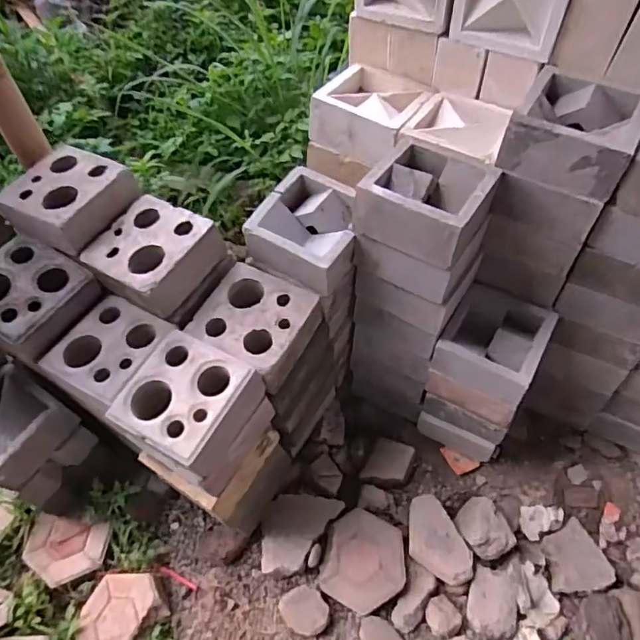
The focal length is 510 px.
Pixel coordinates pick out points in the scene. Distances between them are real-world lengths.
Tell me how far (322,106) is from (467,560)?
1050 millimetres

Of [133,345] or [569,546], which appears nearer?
[133,345]

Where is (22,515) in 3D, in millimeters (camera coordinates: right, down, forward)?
(-736, 483, 1251)

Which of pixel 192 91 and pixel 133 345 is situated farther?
pixel 192 91

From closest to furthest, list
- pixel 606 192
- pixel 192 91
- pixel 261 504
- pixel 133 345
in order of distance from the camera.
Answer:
pixel 606 192
pixel 133 345
pixel 261 504
pixel 192 91

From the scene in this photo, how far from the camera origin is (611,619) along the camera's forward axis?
3.733 ft

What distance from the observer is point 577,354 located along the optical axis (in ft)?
3.79

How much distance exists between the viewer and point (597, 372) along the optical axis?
3.840ft

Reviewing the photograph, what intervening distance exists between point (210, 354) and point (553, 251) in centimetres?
68.7

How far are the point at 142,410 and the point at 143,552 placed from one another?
0.54 meters

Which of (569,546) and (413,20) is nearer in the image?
(413,20)

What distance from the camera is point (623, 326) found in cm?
104.6

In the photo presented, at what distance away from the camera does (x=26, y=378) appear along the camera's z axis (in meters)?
1.13

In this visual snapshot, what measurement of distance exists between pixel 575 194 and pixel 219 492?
0.84 meters

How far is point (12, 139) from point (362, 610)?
1292 millimetres

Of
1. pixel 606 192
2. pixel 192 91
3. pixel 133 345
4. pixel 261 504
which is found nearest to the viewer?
pixel 606 192

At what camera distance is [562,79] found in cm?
92.7

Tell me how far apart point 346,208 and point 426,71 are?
34.6 centimetres

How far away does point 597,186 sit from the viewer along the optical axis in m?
0.85

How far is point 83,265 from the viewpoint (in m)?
1.03

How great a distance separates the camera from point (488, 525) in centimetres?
116.8

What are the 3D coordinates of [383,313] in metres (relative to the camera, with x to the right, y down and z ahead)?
(0.139, -0.014, 1.105)

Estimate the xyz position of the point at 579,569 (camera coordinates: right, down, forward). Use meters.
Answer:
(0.614, 0.591, 1.196)
